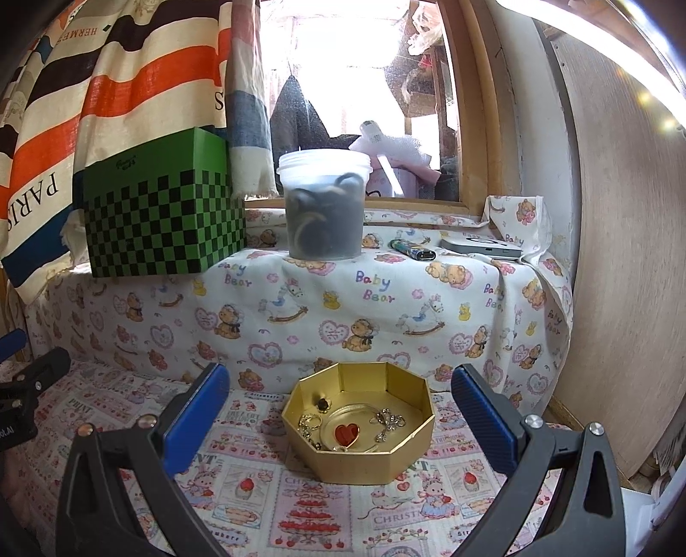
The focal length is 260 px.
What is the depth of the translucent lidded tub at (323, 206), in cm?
25.4
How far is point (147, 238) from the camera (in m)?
0.196
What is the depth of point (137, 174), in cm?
17.5
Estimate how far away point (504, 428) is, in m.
0.062
